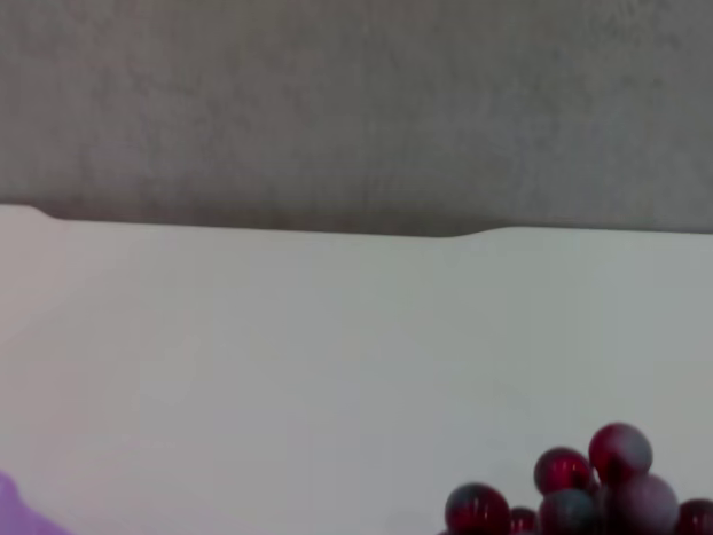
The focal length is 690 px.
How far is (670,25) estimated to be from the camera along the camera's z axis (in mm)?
426

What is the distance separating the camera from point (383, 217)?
541 mm

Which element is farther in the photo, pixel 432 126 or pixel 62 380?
pixel 432 126

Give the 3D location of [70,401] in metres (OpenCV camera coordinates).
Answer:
(-0.151, 0.071, 0.372)

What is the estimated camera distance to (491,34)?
45.6cm

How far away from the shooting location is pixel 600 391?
13.93 inches

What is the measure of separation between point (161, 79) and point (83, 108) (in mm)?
78

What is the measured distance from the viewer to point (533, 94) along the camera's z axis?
466 mm

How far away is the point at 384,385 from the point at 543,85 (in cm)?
23.3

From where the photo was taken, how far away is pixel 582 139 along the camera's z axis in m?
0.47

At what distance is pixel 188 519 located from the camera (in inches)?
11.71

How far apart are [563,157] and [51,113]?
405 millimetres

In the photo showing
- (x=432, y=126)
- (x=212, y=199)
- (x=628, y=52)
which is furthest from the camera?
(x=212, y=199)

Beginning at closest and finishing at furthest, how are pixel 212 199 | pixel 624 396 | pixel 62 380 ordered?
1. pixel 624 396
2. pixel 62 380
3. pixel 212 199

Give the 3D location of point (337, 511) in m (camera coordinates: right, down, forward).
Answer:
(-0.008, 0.104, 0.296)

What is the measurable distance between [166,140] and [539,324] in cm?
32.7

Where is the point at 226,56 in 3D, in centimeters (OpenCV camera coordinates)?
(-9.4, -15.3, 50.9)

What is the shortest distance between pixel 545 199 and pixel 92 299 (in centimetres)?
32.1

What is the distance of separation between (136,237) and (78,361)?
0.16m

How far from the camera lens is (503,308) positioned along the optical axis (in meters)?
0.42

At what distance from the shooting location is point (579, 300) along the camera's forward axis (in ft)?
1.40

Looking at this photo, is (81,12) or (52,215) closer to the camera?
(81,12)
